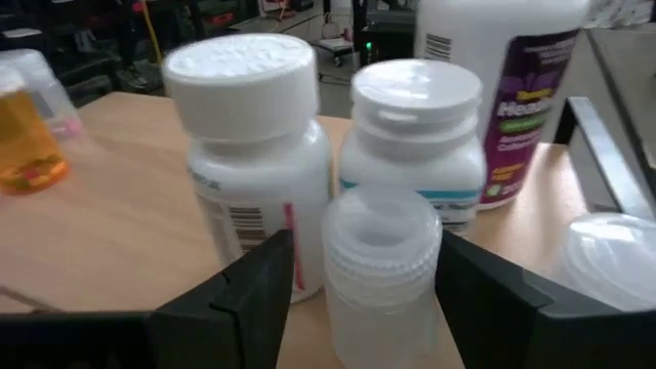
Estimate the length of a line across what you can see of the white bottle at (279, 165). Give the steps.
True span ≈ 4.3 cm
Edge pixels: (194, 180), (330, 157)
Span in pixels = √((330 - 194)² + (180 - 157)²) = 138 px
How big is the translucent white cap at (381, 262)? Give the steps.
True span ≈ 3.2 cm
Edge pixels: (381, 187), (381, 305)
Span in pixels = 305 - 187 = 118 px
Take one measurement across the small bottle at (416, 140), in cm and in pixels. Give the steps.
True span ≈ 4.3 cm
Edge pixels: (352, 130), (482, 152)
Span in pixels = √((482 - 352)² + (152 - 130)²) = 132 px
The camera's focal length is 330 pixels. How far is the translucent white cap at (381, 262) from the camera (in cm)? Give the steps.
Depth = focal length · true span / span in pixels = 330 · 3.2 / 118 = 8.9 cm
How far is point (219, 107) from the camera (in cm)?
8.6
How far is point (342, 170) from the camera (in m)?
0.108
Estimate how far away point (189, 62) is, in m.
0.091
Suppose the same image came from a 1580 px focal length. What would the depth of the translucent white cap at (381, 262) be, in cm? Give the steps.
Depth = focal length · true span / span in pixels = 1580 · 3.2 / 118 = 42.8 cm
